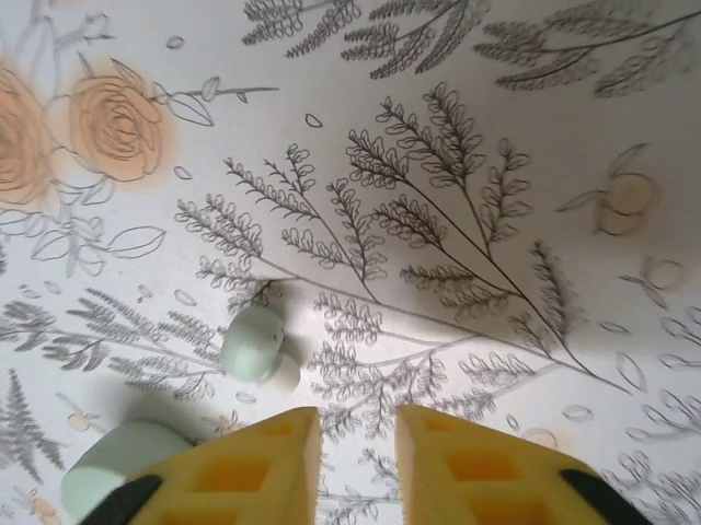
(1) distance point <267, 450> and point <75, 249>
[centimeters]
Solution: roughly 9.5 cm
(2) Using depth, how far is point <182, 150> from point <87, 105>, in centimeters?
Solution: roughly 2.8 cm
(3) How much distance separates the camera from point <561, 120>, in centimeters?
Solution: roughly 8.5 cm
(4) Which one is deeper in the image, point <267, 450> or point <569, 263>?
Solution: point <569, 263>
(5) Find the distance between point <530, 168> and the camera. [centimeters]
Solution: roughly 9.0 cm
